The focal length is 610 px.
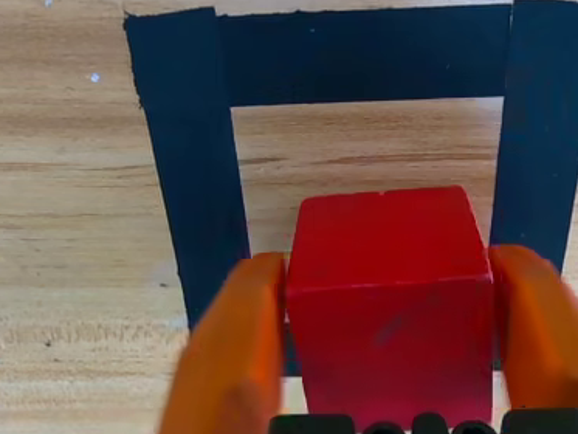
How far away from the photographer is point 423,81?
0.135 m

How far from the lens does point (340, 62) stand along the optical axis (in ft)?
0.443

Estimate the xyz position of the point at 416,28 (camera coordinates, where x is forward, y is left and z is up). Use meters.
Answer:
(0.130, -0.027, 0.040)

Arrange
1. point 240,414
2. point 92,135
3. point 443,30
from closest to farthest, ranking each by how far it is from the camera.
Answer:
point 240,414 < point 443,30 < point 92,135

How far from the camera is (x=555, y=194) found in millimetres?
144

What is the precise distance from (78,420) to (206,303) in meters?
0.066

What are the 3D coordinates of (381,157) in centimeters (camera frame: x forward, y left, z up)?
(14.4, -2.2, 1.4)

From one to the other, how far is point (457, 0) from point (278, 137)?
5.0cm

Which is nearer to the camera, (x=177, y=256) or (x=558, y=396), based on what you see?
(x=558, y=396)

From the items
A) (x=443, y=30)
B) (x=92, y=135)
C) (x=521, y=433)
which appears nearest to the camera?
(x=521, y=433)

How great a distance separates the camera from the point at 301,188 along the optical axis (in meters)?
0.150

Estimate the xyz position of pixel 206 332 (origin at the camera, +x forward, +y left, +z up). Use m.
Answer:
(0.111, 0.015, -0.021)

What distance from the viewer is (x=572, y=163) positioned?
14.0 cm

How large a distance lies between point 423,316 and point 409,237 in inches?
0.68

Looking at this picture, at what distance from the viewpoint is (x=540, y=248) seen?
0.496ft

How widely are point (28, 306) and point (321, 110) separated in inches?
3.95

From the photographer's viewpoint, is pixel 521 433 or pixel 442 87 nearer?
pixel 521 433

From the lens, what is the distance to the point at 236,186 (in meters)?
0.152

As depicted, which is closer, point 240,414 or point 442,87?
point 240,414

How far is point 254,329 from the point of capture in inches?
4.28

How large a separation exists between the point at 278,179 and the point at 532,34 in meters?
0.066

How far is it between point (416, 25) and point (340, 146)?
1.27 inches

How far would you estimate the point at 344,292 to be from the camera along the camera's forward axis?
4.46 inches
